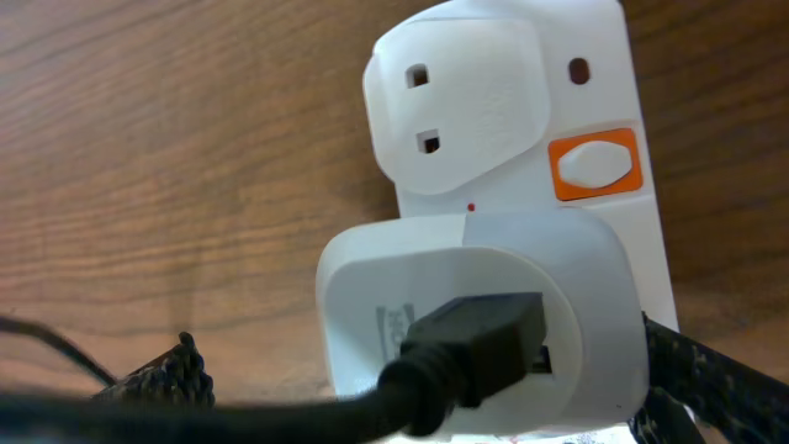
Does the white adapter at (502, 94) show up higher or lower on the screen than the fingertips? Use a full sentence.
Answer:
In the image, the white adapter at (502, 94) appears higher than the fingertips.
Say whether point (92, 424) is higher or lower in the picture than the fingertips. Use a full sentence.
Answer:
Point (92, 424) is lower in the picture.
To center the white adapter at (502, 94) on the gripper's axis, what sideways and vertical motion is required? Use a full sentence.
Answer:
To center the white adapter at (502, 94) on the tool axis, the gripper moves 28 millimetres to the right and 58 millimetres up.
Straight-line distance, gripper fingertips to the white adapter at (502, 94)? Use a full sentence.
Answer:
The distance separating the white adapter at (502, 94) from the fingertips is 72 millimetres.
